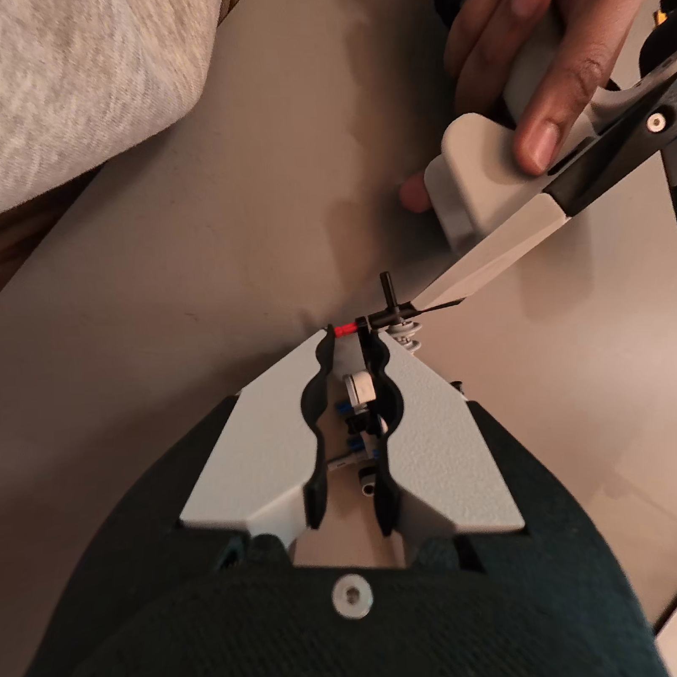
(1) How far is point (324, 533) from where the picture was taken?
[a] 47 mm
[b] 202 mm
[c] 97 mm
[d] 23 mm
Solution: b
(2) How far is point (339, 163) from where the picture was taken?
[a] 186 mm
[b] 273 mm
Solution: a
(3) How far is point (352, 253) from where the picture was taken?
[a] 191 mm
[b] 418 mm
[c] 283 mm
[d] 619 mm
Solution: a
(4) How far is point (459, 244) from where the picture was taken?
[a] 166 mm
[b] 259 mm
[c] 107 mm
Solution: a
(5) How far is point (332, 383) from where the picture was taken?
[a] 195 mm
[b] 414 mm
Solution: a
